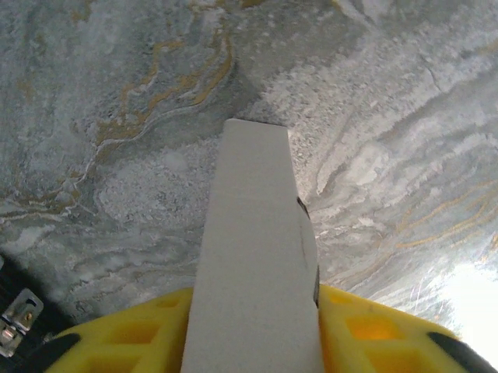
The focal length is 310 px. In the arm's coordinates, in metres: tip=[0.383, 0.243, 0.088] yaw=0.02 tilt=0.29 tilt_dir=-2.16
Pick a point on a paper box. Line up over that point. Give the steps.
Paper box: pixel (253, 233)
Going straight down, the gripper lands at: (276, 167)
Error right in the picture ~ -0.001 m
Error up in the picture ~ 0.021 m (measured in the arm's xy plane; from this camera angle, the point appears below the landing spot)
Picture right, in the arm's axes = (cos(yaw), sin(yaw)) = (cos(0.02), sin(0.02)) = (1.000, 0.020)
Picture up, in the arm's axes = (-sin(yaw), cos(yaw)) = (-0.020, 1.000)
Move = error right * picture right + error up * picture up = -0.001 * (1.000, 0.020) + 0.021 * (-0.020, 1.000) = (-0.001, 0.021) m
Goal = tip + move = (0.383, 0.243) + (-0.001, 0.021) = (0.382, 0.264) m
Distance to move = sqrt((-0.001)**2 + 0.021**2) = 0.021 m
Lined up before the move (within 0.02 m)? 0.021 >= 0.02, so no
